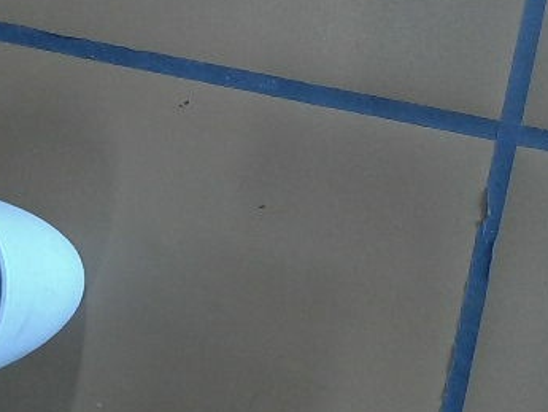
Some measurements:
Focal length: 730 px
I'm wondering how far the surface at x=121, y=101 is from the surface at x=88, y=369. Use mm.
133mm
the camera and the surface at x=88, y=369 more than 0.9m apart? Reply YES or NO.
NO
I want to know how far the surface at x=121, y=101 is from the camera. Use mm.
373mm
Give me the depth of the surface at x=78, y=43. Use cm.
37.7cm
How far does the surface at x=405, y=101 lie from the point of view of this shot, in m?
0.356m
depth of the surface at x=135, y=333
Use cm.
36.3cm
